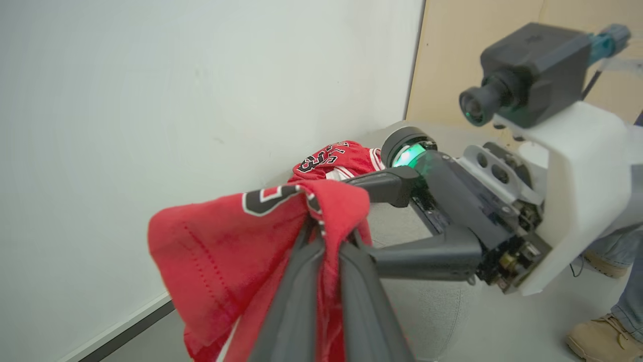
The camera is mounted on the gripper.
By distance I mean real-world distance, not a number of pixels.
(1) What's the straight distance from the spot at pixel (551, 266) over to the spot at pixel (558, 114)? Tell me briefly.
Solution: About 70 mm.
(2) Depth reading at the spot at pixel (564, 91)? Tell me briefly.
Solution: I'd say 96 mm.
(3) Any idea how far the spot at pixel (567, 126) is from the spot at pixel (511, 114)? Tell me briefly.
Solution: Around 22 mm, point to point.
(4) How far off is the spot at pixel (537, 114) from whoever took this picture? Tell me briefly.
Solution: The depth is 101 mm.
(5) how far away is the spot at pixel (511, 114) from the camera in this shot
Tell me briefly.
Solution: About 108 mm.
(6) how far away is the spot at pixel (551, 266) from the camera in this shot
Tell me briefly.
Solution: The depth is 111 mm.
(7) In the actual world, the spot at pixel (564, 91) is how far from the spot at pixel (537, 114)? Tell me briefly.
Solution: 12 mm
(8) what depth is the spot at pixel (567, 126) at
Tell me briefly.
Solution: It's about 99 mm away.
